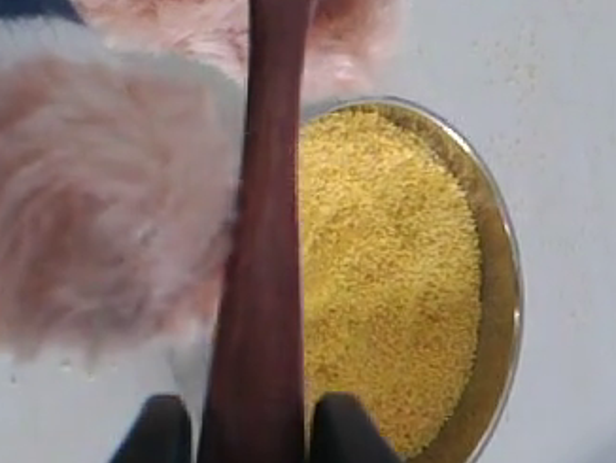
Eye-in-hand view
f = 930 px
Input: Which one is deeper in the image, the point at 401,333 or the point at 352,416? Format: JSON
Output: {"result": "point at 401,333"}
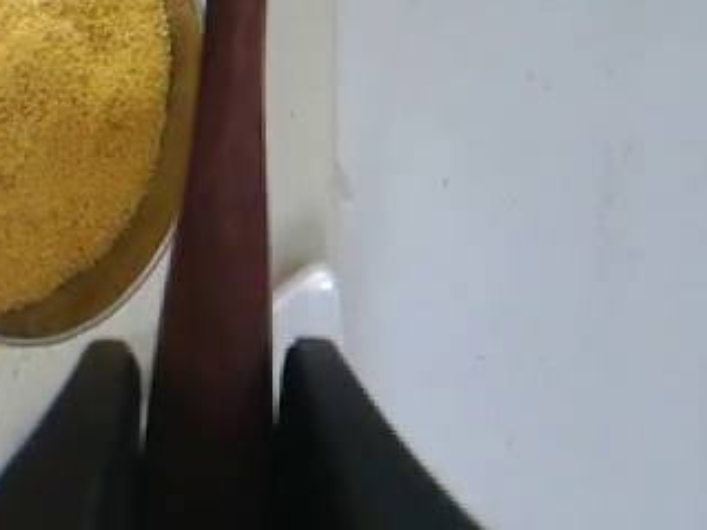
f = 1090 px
Input: Which one is deeper in the image, the point at 289,442 or the point at 506,344? Format: JSON
Output: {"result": "point at 506,344"}
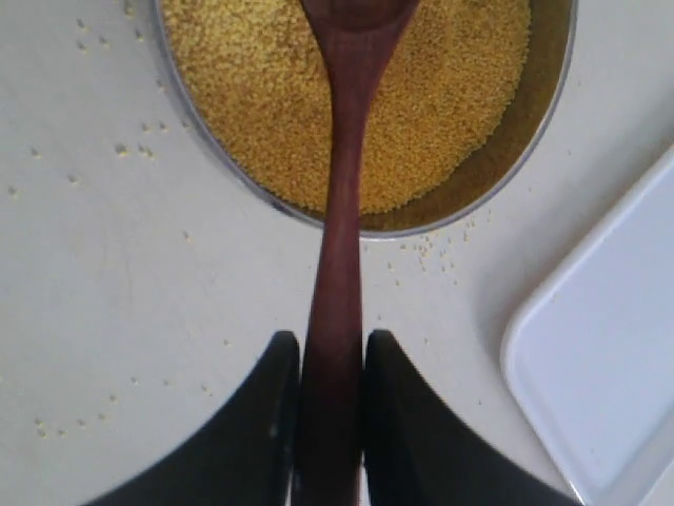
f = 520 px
Input: Which one is deeper in the image, the point at 421,40 or the point at 459,335? Format: JSON
Output: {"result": "point at 459,335"}
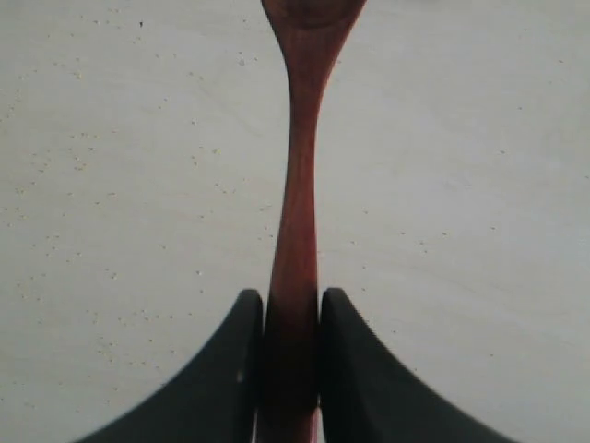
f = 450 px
Input: Which one is deeper in the image, the point at 186,408 or the point at 204,211? Format: JSON
Output: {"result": "point at 204,211"}
